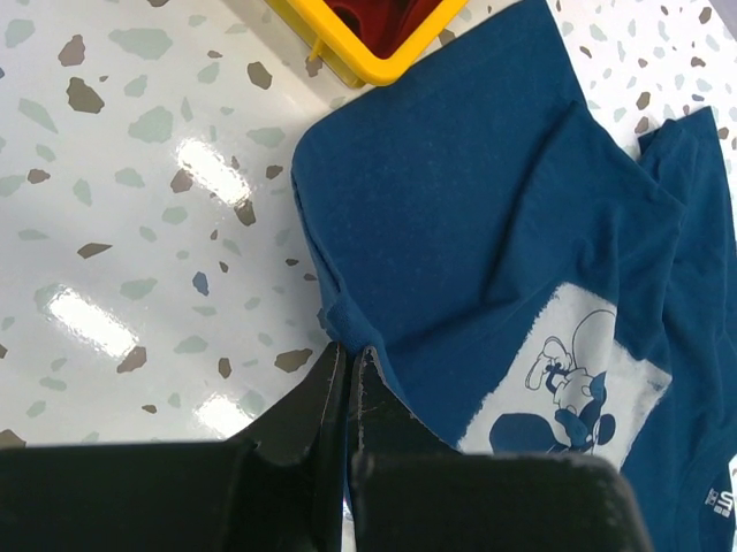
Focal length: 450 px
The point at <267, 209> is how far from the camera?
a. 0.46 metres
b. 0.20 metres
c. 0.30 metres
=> c. 0.30 metres
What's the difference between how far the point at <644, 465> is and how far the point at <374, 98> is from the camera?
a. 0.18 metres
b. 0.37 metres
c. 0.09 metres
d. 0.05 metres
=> c. 0.09 metres
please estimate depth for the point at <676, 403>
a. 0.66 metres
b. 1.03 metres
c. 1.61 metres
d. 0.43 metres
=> d. 0.43 metres
